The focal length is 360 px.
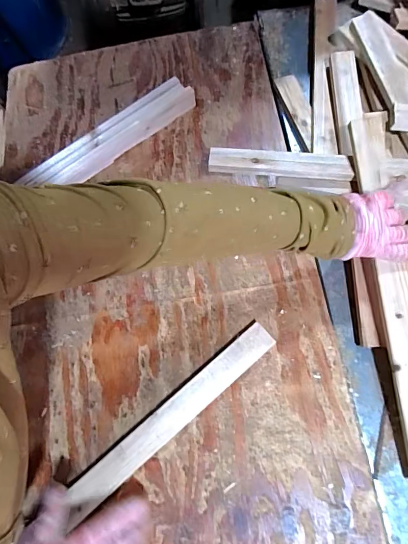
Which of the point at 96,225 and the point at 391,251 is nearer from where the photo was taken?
the point at 96,225

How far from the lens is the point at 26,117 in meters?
0.686

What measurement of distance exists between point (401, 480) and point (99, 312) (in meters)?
0.478

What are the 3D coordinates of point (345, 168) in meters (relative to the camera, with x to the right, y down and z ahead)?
(0.210, -0.153, 0.535)

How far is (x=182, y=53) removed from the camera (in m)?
0.682

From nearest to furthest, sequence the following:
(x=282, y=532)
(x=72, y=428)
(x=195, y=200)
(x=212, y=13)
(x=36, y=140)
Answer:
(x=195, y=200) → (x=282, y=532) → (x=72, y=428) → (x=36, y=140) → (x=212, y=13)

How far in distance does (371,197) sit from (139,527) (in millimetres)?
494

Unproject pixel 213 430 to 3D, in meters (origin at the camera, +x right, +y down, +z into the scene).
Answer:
(0.014, 0.217, 0.492)

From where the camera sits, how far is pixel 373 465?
480 mm

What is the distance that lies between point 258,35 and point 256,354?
60.7 centimetres

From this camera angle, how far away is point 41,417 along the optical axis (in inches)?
20.36

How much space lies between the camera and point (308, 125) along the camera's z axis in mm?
632

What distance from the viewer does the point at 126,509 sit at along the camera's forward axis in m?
0.437

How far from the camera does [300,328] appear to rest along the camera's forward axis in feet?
1.721

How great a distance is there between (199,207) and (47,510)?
0.389 meters

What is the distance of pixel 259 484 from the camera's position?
47.0 centimetres

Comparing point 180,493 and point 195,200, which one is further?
point 180,493

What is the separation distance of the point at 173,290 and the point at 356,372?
0.293 metres

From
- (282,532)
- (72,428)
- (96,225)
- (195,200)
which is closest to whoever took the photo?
(96,225)

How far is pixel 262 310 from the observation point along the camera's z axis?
540 millimetres

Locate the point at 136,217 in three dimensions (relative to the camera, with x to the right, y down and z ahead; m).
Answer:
(-0.056, -0.045, 0.299)

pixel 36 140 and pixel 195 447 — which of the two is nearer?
pixel 195 447

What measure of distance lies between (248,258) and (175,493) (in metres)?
0.340
